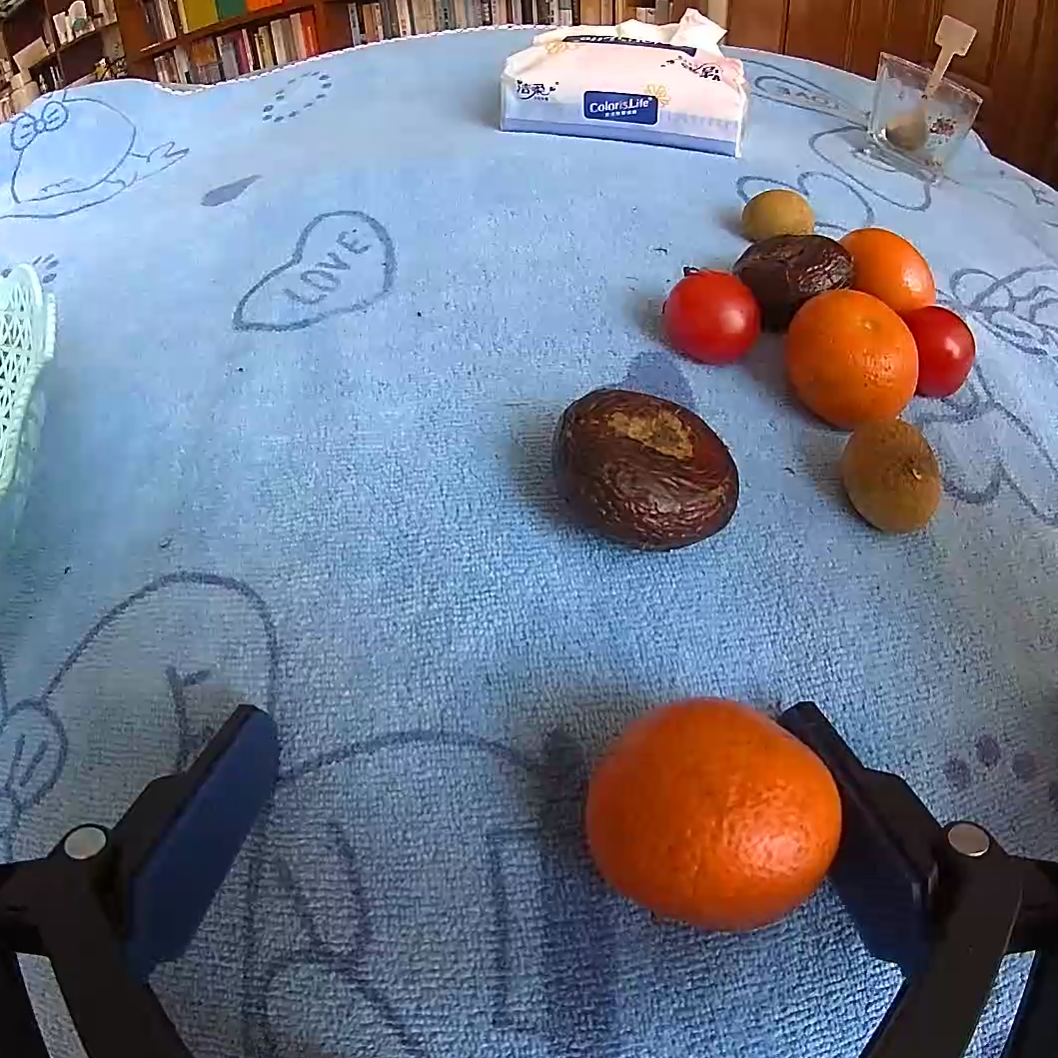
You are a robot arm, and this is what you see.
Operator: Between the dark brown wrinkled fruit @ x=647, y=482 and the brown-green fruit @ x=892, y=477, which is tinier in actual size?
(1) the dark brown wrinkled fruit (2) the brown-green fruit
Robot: (2)
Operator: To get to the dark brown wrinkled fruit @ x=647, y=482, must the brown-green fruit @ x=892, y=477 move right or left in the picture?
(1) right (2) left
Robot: (2)
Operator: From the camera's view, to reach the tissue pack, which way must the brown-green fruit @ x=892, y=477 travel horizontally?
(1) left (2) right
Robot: (1)
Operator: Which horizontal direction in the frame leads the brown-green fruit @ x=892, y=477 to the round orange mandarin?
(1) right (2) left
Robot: (2)
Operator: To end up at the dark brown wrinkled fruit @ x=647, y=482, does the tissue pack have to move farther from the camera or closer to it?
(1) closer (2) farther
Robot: (1)
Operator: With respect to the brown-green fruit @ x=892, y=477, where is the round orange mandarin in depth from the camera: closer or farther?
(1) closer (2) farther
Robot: (1)
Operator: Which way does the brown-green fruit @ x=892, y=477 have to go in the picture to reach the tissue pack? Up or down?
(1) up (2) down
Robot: (1)
